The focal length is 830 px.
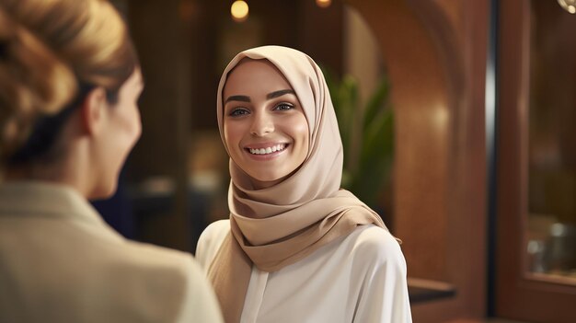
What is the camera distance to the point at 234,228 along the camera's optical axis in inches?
69.2

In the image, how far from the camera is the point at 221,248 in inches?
70.9

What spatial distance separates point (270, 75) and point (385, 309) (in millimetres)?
499

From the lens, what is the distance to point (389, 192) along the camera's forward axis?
6137 mm

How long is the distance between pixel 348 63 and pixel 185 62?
4.15ft

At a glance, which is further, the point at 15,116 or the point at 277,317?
the point at 277,317

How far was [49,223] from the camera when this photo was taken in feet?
2.52

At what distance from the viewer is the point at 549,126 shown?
370 cm

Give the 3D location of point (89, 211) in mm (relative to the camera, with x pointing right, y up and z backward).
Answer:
(-188, -47, -789)

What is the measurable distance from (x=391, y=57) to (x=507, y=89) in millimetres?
573

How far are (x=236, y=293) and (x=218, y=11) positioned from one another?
5474 mm

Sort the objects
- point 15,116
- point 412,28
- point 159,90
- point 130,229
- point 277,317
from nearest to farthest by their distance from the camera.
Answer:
point 15,116
point 277,317
point 412,28
point 130,229
point 159,90

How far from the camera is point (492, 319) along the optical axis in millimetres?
3709

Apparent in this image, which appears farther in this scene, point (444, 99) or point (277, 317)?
point (444, 99)

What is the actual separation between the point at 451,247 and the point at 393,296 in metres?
1.99

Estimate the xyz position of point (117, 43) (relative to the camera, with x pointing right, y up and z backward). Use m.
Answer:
(-0.16, 0.11, -0.80)

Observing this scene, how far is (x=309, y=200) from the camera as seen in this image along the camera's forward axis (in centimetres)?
168

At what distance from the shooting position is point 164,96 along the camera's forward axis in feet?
20.5

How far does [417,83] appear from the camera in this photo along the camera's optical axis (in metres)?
3.55

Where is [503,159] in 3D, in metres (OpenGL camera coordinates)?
(0.97, 0.01, -3.72)

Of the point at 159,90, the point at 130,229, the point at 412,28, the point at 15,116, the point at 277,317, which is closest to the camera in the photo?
the point at 15,116

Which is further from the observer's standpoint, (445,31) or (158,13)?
(158,13)

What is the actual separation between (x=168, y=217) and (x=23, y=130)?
5.51 metres
